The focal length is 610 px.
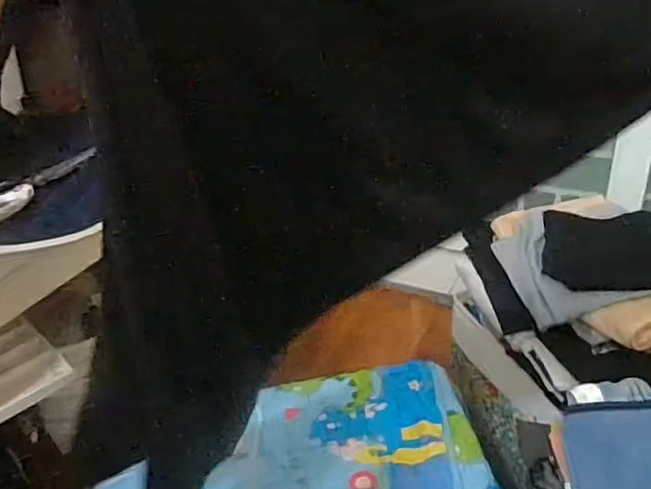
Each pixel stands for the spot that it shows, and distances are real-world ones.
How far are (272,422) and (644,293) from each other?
57.4 cm

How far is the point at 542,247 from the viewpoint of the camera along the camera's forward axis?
0.994m

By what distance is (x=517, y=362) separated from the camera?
3.285 feet

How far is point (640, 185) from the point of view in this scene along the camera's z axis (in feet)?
4.781

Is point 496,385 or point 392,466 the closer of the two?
point 392,466

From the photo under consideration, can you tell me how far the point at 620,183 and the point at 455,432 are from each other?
919 millimetres

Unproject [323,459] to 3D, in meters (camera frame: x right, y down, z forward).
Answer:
(-0.002, 0.288, 0.823)

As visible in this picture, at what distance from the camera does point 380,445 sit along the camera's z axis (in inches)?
33.07

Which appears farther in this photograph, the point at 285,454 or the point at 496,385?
the point at 496,385

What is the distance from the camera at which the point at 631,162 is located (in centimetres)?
144.7

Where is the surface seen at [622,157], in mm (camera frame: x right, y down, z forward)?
(710, -208, 1449)

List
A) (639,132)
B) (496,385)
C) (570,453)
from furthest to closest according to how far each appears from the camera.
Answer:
(639,132) → (496,385) → (570,453)

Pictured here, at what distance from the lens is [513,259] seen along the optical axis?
1.000 m

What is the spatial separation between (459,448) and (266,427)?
27.2cm

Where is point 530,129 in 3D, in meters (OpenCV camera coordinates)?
(0.114, -0.064, 0.339)

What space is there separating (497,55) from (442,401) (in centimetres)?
66.2

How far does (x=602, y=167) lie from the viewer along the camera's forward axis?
1.496 meters

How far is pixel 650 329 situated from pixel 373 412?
1.303ft

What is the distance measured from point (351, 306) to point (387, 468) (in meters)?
0.754

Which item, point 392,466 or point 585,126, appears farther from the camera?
point 392,466

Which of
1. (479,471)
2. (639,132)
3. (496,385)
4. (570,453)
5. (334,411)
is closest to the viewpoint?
(570,453)

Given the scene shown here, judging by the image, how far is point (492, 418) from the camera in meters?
1.076

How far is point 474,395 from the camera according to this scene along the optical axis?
111.4 cm
